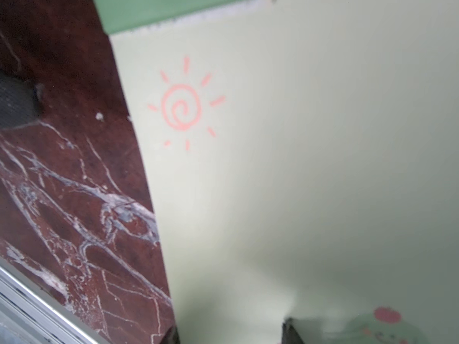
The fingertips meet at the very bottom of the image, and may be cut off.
**Question:** Along the gripper's own up/down axis, how far is the pale green page from the gripper's pointing line?
1: 8 cm down 2: 8 cm up
**Answer:** 2

**Question:** left or right of the jaws: the pale green page
1: right 2: left
**Answer:** 1

